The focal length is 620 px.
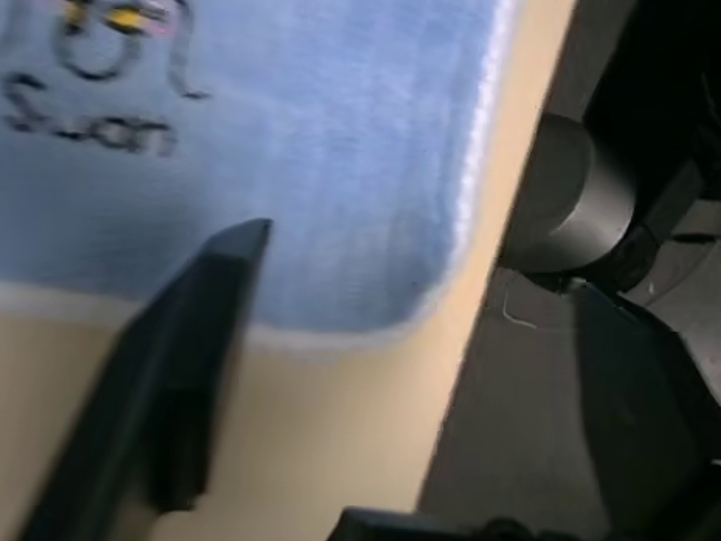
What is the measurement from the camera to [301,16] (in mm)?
169

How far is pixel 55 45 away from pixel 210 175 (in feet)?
0.165

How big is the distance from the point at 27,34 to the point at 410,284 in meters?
0.120

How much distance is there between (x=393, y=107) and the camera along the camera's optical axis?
17.6cm

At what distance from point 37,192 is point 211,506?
9.4 cm

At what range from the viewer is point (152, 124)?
163 mm

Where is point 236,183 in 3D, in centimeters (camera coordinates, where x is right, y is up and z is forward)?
(-3.4, 2.4, 16.8)

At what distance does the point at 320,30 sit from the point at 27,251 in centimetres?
9.7

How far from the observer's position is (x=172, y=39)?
0.163m

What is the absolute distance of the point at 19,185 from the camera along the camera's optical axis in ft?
0.510

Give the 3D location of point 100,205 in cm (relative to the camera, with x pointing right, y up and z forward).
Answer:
(-6.7, 1.7, 16.0)

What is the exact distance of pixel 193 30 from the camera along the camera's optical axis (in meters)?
0.164

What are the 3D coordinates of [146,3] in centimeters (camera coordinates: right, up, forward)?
(-5.7, 7.1, 16.1)

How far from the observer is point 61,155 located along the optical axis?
0.517 feet

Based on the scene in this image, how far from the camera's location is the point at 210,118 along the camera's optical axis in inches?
6.52

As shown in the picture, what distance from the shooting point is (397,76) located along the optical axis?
17.5cm

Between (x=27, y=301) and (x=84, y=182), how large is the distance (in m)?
0.033

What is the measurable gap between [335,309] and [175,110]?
0.228 ft
